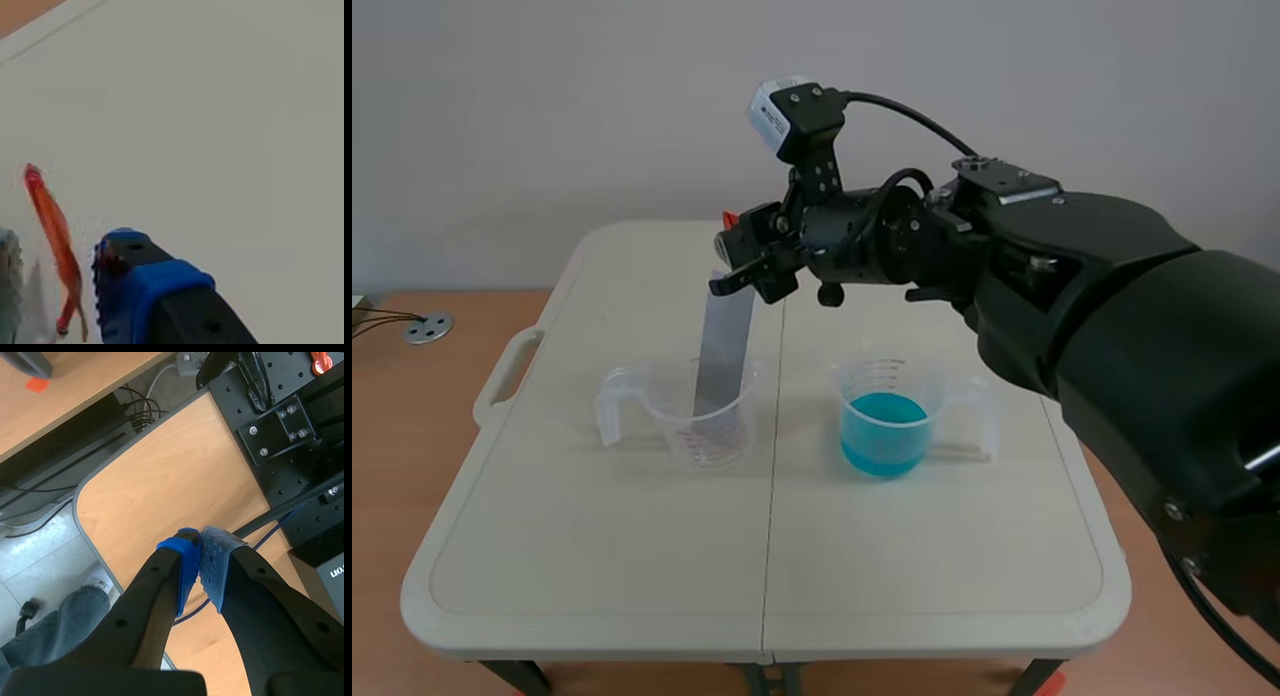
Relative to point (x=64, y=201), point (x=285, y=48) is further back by 60 millimetres.
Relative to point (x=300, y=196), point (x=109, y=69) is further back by 54 millimetres.
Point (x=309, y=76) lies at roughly 377 millimetres from the camera.
